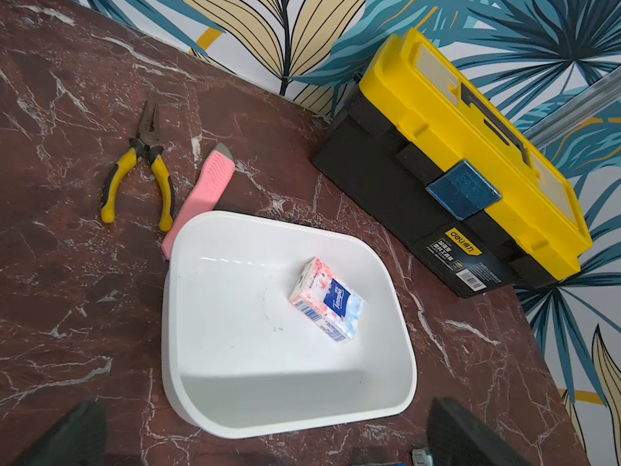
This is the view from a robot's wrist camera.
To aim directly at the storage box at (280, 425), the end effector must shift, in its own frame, down.
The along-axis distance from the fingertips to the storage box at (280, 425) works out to 0.09 m.
